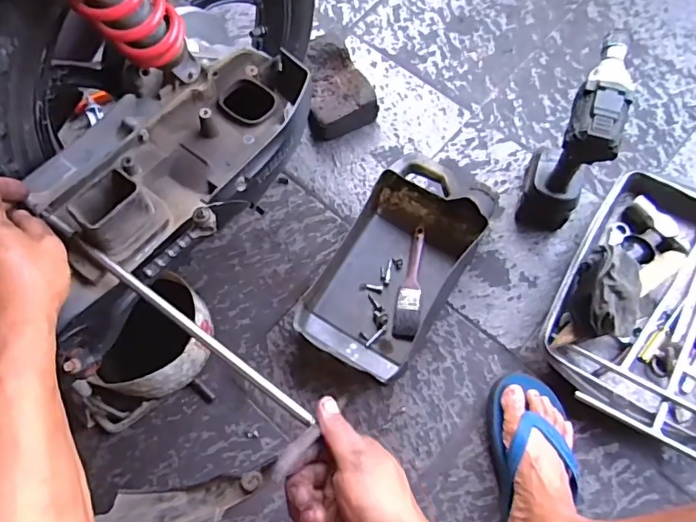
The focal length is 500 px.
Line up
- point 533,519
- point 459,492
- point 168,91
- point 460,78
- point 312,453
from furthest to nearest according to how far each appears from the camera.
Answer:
point 460,78 > point 459,492 > point 533,519 > point 168,91 > point 312,453

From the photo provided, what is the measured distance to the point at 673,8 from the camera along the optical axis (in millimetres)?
913

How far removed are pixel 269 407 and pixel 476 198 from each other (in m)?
0.418

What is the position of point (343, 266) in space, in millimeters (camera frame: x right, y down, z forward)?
(-7, 8, 781)

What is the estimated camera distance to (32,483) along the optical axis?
1.010 ft

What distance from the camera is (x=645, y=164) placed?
80.7cm

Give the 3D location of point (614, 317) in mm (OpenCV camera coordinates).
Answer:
(349, 74, 652)

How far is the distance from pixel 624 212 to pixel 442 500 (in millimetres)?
502

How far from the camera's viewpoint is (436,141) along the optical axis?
84.5 centimetres

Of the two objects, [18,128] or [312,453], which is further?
[18,128]

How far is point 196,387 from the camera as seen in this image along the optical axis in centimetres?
72.4

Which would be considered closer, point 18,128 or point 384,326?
point 18,128

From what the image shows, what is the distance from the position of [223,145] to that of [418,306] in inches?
14.76

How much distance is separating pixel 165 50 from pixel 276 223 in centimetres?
39.2

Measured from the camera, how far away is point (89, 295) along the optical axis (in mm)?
435

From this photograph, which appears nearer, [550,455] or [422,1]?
[550,455]

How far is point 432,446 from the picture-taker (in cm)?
68.3

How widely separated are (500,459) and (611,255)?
30.4 cm

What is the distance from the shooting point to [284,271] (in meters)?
0.785

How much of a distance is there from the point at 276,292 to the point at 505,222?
1.230ft

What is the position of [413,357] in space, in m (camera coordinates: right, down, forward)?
(0.095, 0.140, 0.722)

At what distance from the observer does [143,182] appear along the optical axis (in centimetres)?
47.2

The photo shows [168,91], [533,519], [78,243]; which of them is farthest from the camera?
[533,519]
